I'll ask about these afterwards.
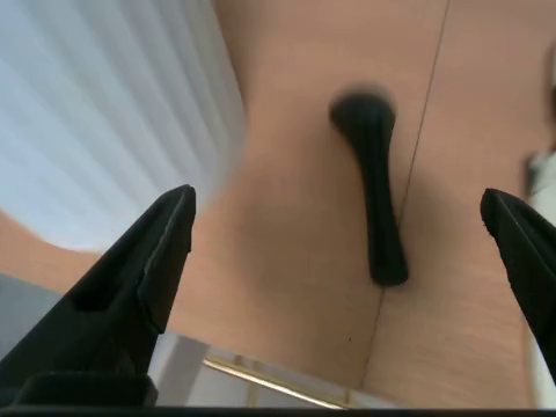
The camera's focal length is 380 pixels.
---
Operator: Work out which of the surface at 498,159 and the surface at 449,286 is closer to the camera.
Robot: the surface at 449,286
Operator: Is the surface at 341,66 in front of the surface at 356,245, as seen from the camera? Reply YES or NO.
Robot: NO
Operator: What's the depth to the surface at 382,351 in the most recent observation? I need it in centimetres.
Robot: about 20.2 cm
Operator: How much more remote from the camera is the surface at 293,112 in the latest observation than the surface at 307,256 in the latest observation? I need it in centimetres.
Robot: about 6.6 cm
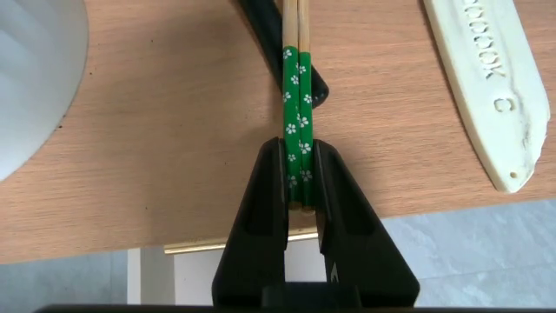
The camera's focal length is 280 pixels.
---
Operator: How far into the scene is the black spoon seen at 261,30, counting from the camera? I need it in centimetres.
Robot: about 15.3 cm
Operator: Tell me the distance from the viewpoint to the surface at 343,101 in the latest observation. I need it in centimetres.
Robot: about 15.8 cm
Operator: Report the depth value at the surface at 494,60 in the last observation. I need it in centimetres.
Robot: about 15.8 cm
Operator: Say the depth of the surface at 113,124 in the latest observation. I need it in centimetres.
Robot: about 15.7 cm
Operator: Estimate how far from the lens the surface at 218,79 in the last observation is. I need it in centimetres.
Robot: about 16.9 cm
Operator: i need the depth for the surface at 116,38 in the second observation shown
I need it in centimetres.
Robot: about 17.7 cm
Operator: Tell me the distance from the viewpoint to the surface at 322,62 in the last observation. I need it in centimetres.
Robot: about 16.0 cm
